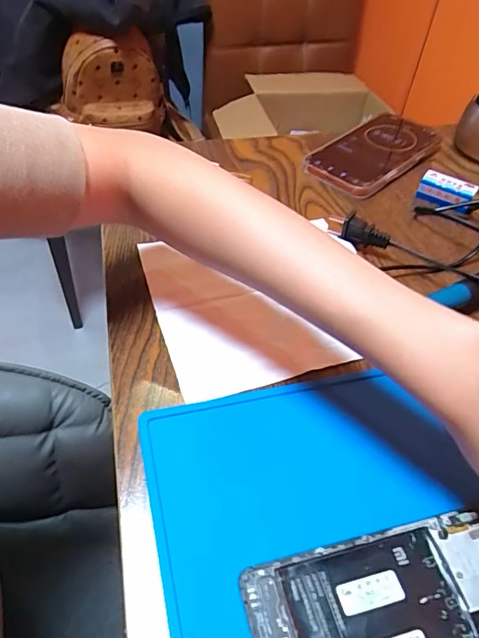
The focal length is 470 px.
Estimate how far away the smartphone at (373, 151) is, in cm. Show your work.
Edges: (326, 182), (427, 126)
Real span across the view ≈ 12.3 cm
Span in the image = √((427 − 326)² + (182 − 126)²) = 115 px
Distance = focal length × real span ÷ span in the image = 470 × 12.3 ÷ 115 = 50.3 cm
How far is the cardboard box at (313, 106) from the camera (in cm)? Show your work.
Edges: (212, 115), (390, 108)
Real span across the view ≈ 40.7 cm
Span in the image = √((390 − 212)² + (115 − 108)²) = 178 px
Distance = focal length × real span ÷ span in the image = 470 × 40.7 ÷ 178 = 107.5 cm
